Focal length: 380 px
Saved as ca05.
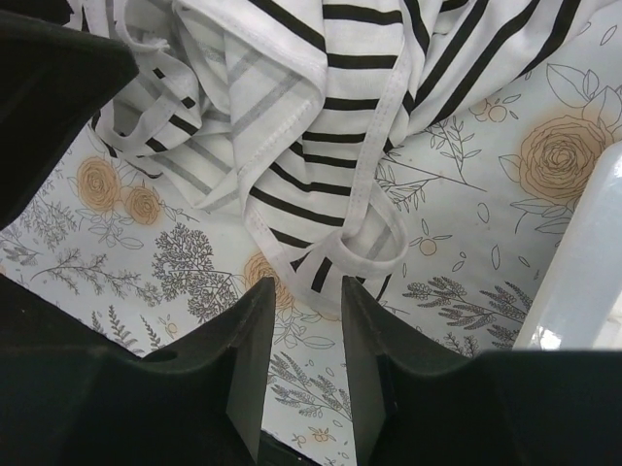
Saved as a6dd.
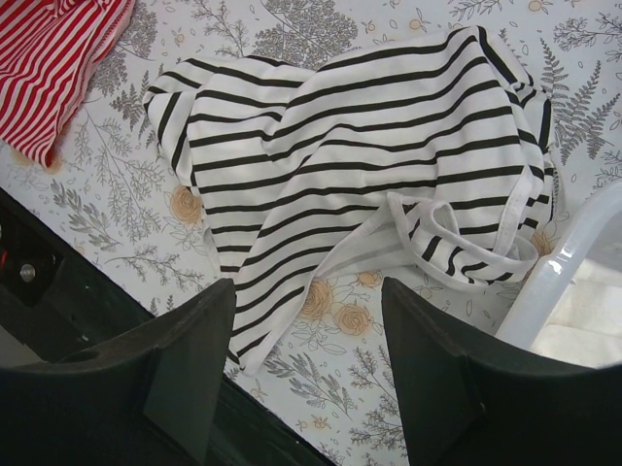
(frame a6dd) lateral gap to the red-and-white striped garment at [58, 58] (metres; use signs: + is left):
0.256
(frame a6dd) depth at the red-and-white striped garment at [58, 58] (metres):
0.382
